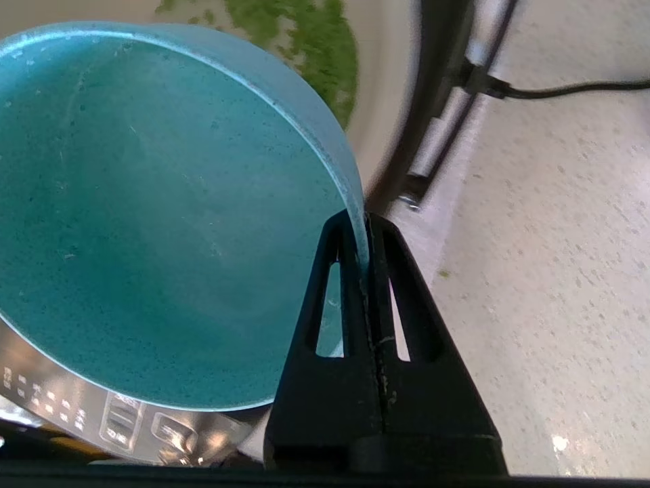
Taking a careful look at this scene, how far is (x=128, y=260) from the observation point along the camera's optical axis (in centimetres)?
16.1

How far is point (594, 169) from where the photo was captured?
1.162 ft

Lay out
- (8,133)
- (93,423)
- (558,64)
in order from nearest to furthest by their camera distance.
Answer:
(8,133) < (93,423) < (558,64)

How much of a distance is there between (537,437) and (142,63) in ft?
1.435

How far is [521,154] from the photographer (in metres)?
0.361

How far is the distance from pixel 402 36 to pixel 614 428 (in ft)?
1.312

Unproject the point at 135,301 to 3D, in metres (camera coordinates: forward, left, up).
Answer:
(0.161, 0.071, -0.022)

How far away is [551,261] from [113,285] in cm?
34.7

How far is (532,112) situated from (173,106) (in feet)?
1.016

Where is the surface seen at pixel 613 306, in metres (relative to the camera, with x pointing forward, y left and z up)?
(0.372, -0.246, -0.053)

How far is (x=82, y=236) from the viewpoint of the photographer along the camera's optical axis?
0.150 m

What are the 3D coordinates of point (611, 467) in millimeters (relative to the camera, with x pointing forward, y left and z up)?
(390, -257, -201)

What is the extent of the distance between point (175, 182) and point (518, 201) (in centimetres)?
30.3

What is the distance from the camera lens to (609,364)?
1.252ft

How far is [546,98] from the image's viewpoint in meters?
0.350

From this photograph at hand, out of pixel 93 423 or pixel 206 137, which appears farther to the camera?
pixel 93 423

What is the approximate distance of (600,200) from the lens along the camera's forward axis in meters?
0.358

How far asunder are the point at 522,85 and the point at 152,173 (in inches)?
12.23

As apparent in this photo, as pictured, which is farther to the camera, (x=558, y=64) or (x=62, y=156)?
(x=558, y=64)

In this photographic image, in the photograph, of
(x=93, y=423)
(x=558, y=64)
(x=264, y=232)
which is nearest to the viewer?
(x=264, y=232)

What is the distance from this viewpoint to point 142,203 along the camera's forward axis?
0.158 m

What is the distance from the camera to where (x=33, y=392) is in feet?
0.804
